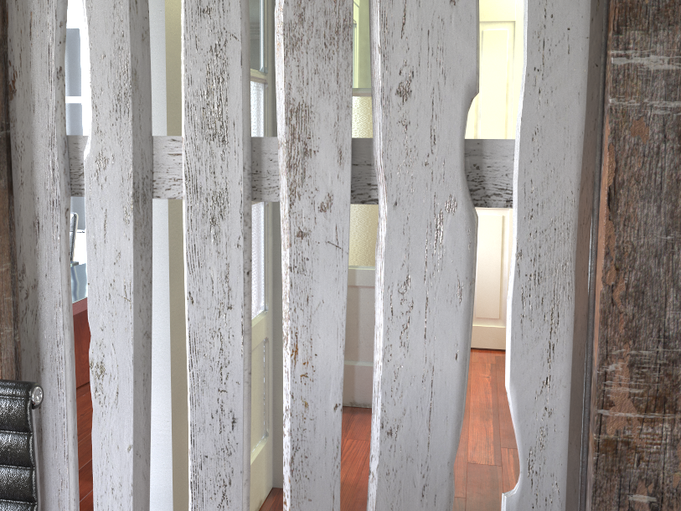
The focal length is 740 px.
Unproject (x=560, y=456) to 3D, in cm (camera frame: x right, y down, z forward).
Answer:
(38, 35, 132)

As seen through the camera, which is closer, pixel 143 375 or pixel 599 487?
pixel 599 487

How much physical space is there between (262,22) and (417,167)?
1.56m

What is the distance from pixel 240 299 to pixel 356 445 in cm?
217

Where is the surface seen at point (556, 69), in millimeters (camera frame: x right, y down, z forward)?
(359, -308, 1217)

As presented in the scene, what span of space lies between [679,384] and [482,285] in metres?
3.59

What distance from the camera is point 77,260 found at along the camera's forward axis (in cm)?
497

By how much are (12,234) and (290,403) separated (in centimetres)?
64

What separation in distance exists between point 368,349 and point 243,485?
7.82ft

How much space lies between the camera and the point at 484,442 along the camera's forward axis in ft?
11.3

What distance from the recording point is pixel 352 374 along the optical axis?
12.6 ft

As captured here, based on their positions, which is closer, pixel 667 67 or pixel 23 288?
pixel 667 67

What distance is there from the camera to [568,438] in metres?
1.31

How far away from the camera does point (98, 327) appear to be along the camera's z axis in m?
1.45

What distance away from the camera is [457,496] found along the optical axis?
9.67 feet

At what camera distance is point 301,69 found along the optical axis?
129 centimetres

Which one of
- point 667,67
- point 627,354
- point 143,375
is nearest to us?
point 667,67

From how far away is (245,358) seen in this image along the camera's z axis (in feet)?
4.62

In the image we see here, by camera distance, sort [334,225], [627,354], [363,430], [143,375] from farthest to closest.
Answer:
[363,430], [143,375], [334,225], [627,354]

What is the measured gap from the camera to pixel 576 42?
120cm

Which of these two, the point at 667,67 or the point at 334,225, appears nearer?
the point at 667,67

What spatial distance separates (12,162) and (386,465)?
36.0 inches

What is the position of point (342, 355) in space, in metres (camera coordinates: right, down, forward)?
(0.00, 0.18, 1.37)
